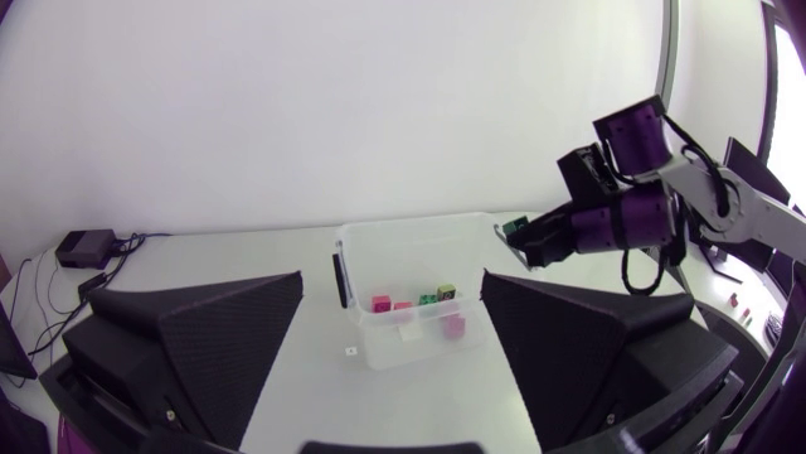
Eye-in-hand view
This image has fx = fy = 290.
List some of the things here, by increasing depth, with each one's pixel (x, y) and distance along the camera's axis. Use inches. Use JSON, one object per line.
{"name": "pink cube", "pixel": [380, 303], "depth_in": 19.2}
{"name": "pink cube", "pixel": [454, 325], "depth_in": 19.3}
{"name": "clear plastic bin", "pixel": [406, 259], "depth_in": 19.4}

